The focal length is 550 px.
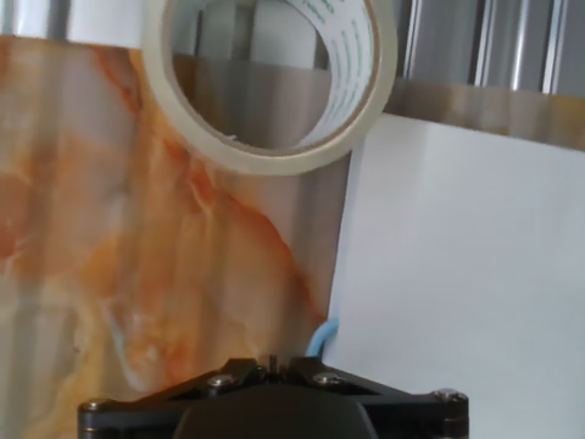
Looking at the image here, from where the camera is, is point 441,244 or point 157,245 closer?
point 157,245

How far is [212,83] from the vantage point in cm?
25.3

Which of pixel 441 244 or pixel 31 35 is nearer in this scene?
pixel 31 35

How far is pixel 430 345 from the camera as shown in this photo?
0.28 metres

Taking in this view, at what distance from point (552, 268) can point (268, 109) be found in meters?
0.17

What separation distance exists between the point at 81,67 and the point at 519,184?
22.0cm

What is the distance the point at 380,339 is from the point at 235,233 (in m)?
0.09

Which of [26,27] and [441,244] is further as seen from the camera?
[441,244]

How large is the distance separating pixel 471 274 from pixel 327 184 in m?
0.09

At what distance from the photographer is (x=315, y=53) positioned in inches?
10.31

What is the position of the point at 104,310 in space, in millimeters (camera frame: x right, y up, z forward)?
(-85, -41, 249)

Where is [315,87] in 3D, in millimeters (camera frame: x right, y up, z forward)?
(11, 63, 262)

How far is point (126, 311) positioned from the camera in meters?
0.25

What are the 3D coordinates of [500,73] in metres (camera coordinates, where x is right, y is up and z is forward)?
(0.106, 0.074, 0.282)

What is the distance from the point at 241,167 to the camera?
20.3 cm

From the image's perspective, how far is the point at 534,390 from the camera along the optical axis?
0.29 meters

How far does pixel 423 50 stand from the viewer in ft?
0.90

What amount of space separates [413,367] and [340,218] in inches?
3.30

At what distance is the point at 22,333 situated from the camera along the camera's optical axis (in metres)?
0.24

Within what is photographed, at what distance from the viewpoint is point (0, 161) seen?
0.24 meters

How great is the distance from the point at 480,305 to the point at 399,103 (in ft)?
0.36
